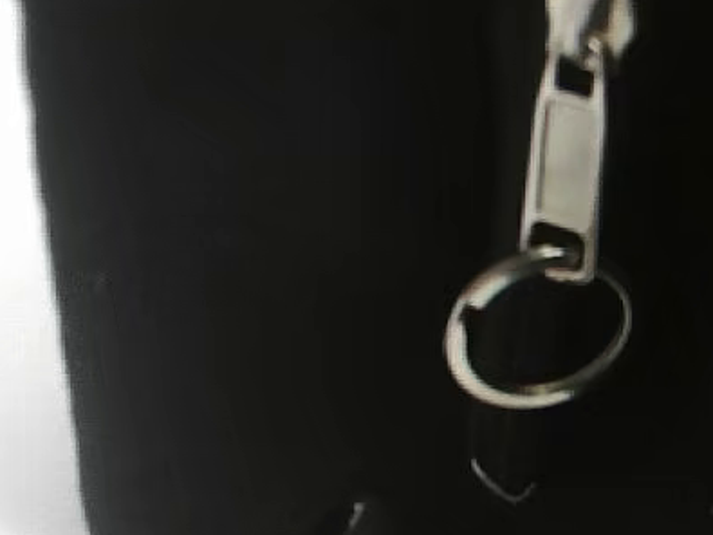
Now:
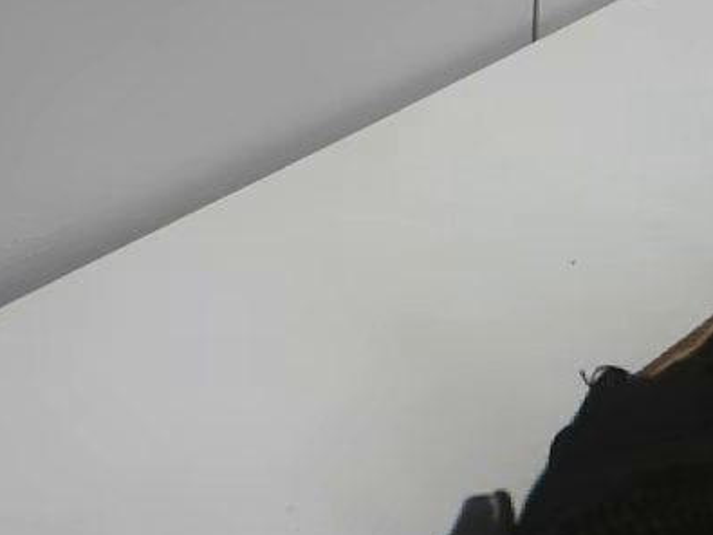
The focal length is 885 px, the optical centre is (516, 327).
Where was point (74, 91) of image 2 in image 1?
out of view
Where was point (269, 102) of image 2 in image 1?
out of view
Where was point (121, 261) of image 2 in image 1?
out of view
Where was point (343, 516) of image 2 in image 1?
out of view
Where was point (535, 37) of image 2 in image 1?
out of view
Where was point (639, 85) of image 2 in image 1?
out of view
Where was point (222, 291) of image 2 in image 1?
out of view
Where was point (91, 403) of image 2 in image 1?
out of view
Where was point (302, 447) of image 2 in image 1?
out of view
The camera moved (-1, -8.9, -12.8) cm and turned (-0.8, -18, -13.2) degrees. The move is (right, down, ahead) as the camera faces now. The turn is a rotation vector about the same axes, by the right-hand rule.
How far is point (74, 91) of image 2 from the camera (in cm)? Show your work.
In image 1: out of view, so can't triangulate
Estimated depth ≈ 44.4 cm
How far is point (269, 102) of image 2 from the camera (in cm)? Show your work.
In image 1: out of view, so can't triangulate
Estimated depth ≈ 52.4 cm
